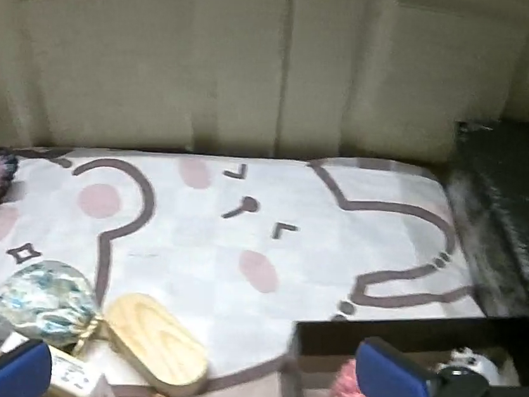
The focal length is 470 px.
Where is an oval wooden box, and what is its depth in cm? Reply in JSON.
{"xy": [160, 345], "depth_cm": 34.0}
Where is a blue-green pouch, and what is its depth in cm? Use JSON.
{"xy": [41, 300], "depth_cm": 35.5}
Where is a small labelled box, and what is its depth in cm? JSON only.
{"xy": [79, 380], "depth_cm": 28.6}
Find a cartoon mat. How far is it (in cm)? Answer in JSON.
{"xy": [198, 218], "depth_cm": 45.5}
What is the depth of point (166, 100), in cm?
47.3
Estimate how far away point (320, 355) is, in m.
0.33
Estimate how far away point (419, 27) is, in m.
0.39
